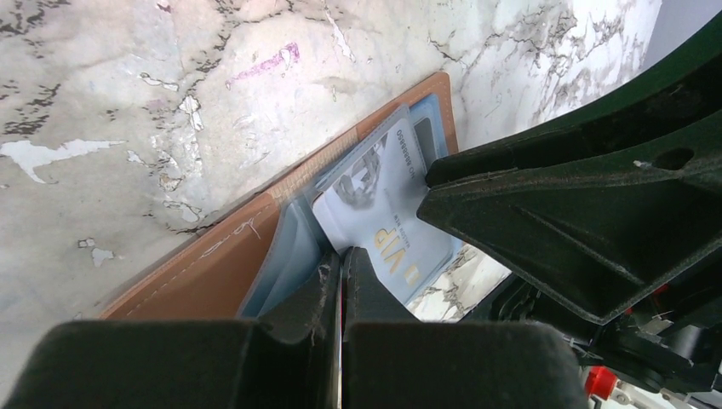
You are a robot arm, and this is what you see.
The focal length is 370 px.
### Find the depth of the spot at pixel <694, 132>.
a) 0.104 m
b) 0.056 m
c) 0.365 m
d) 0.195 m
a) 0.104 m

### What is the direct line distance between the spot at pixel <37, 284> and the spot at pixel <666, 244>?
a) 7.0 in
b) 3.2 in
a) 7.0 in

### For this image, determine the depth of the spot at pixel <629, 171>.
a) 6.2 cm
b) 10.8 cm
b) 10.8 cm

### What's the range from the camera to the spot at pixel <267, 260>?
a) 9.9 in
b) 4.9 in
b) 4.9 in

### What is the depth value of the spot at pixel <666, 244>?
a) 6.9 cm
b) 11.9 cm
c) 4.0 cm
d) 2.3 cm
b) 11.9 cm

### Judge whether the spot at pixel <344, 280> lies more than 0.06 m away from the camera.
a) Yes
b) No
a) Yes

